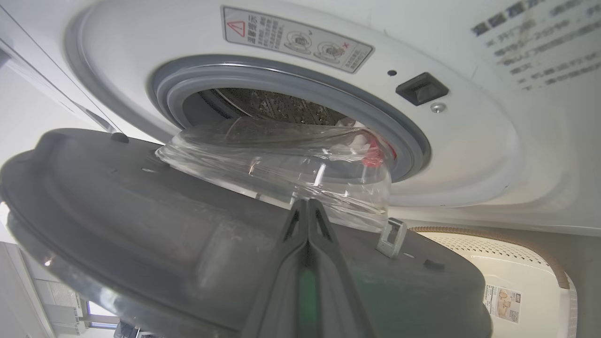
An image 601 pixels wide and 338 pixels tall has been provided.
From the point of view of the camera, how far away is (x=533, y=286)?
39.8 centimetres

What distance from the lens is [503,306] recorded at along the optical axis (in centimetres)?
42.5

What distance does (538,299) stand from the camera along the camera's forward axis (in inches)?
15.29

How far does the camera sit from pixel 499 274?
42.1 centimetres

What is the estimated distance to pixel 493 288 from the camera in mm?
429

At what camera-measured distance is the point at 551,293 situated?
374 mm
